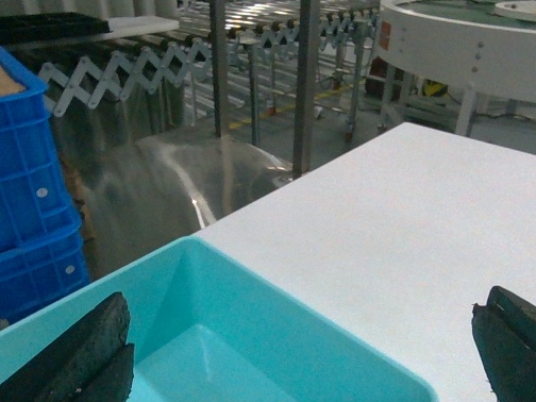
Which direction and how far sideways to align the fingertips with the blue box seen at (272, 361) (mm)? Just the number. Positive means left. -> 5
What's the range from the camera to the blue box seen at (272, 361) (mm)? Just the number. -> 355
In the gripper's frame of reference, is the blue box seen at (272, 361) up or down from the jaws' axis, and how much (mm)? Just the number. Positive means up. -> -224
